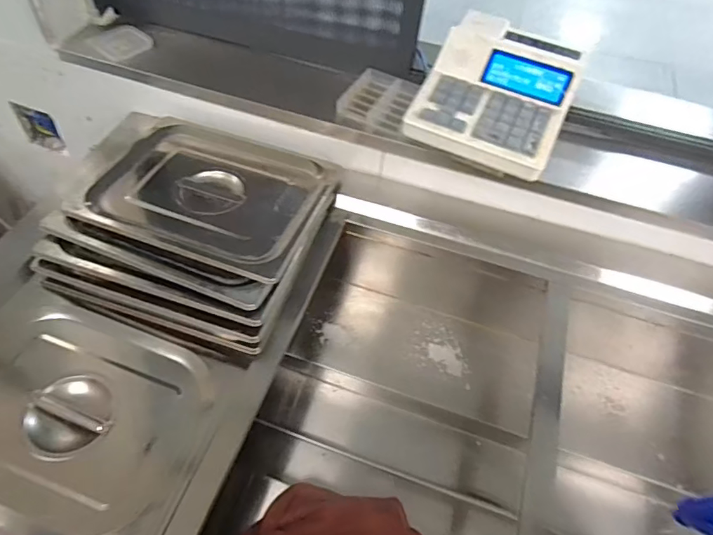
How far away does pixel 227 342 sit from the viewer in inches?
24.41

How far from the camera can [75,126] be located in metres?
0.98

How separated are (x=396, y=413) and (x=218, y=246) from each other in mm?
385

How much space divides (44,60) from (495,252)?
83.2 cm

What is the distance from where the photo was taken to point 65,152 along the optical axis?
42.07 inches

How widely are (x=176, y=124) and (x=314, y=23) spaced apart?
1.429ft

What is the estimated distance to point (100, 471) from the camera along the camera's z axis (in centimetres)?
53.6

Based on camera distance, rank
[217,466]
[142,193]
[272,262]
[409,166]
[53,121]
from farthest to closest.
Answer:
1. [53,121]
2. [409,166]
3. [142,193]
4. [272,262]
5. [217,466]

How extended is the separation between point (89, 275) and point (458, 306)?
0.61 metres

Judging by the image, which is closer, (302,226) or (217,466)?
(217,466)

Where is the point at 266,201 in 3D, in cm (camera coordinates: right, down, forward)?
(-19.5, -14.3, 107.7)

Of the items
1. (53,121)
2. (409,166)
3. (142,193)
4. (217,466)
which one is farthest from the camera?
(53,121)

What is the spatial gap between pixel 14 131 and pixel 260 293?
85.4 centimetres

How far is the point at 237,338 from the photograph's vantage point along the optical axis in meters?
0.62

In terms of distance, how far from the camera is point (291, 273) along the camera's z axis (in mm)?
685

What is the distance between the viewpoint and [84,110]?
0.93 m

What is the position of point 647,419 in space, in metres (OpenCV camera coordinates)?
(0.460, 0.241, 0.821)

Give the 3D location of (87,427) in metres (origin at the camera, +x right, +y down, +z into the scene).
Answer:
(-0.303, 0.181, 0.551)

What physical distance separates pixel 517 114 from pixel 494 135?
0.178 ft

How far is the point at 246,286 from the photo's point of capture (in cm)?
61.3

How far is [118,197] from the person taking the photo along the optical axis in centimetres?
71.1

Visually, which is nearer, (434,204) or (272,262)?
(272,262)

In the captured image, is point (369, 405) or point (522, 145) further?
point (369, 405)
